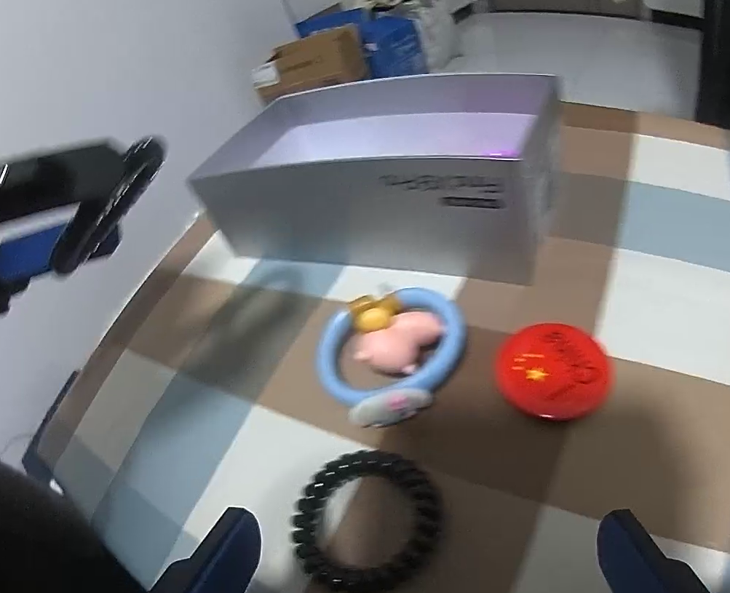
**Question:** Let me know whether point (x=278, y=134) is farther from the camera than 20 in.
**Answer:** no

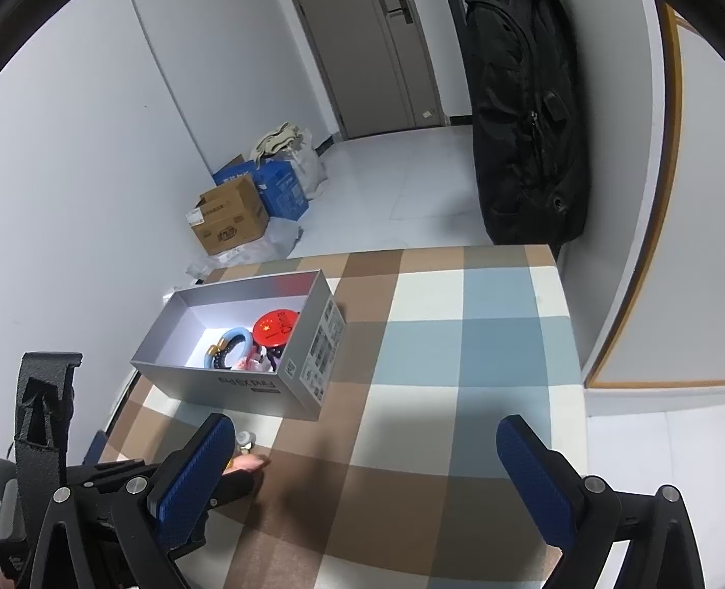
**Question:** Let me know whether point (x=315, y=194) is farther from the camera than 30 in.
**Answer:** yes

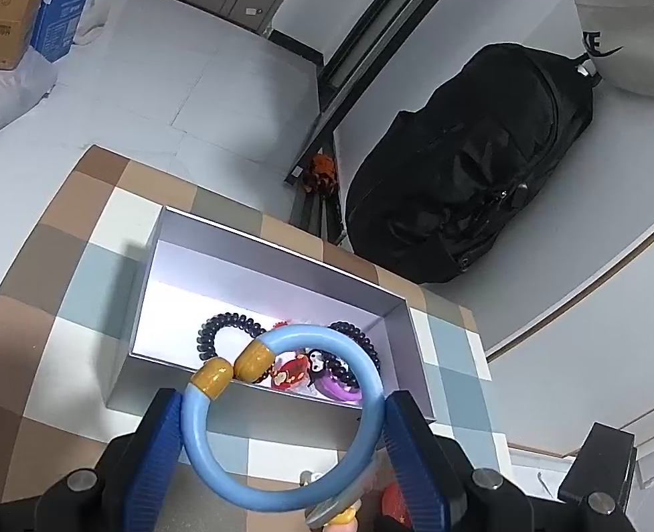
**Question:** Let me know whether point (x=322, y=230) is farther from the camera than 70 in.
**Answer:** no

